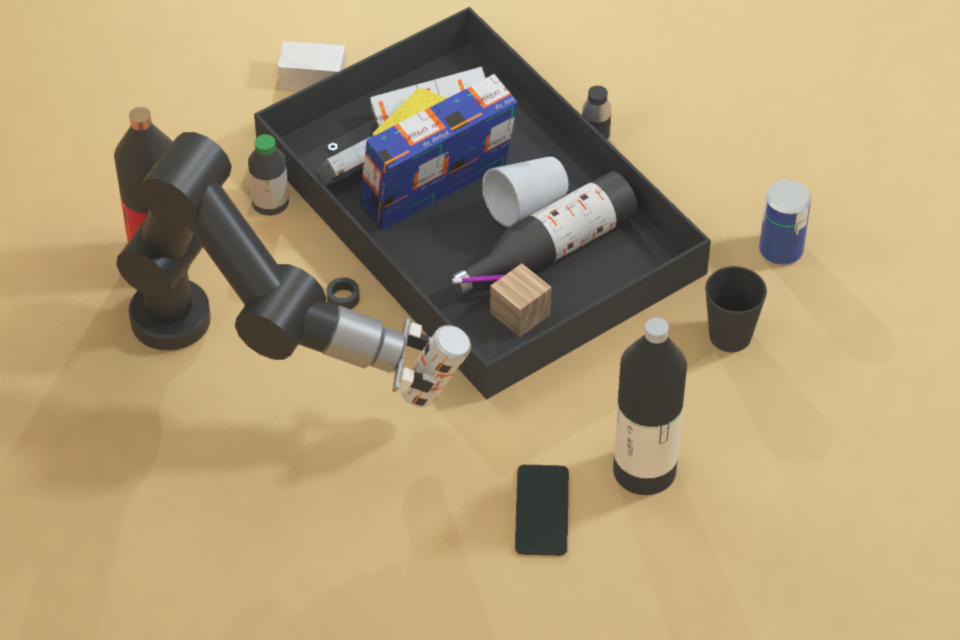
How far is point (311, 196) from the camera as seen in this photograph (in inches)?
150.17

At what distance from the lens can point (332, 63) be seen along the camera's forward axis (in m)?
3.960

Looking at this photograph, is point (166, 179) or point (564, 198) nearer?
point (166, 179)

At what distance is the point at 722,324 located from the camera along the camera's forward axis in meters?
3.606

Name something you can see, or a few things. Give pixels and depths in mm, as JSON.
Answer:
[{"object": "can", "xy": [438, 363], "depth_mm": 3433}, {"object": "box", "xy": [437, 151], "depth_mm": 3718}]

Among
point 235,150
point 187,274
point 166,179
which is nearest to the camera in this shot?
point 166,179

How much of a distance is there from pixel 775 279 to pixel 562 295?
0.315 meters

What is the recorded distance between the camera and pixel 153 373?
3.635m

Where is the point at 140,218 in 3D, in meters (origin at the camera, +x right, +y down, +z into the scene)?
(-0.482, -0.144, 3.631)

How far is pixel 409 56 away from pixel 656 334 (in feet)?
2.930

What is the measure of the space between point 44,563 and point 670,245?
1.033 m

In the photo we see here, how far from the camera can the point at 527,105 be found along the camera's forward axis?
3.969 meters

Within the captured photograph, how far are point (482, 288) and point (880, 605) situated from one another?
0.759 m

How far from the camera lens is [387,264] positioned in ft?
12.083

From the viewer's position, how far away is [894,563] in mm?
3430

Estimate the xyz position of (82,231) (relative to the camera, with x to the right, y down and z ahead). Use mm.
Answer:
(-592, -132, 3806)

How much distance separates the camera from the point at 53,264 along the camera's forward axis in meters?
3.765

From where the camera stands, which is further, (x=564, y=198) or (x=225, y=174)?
(x=564, y=198)
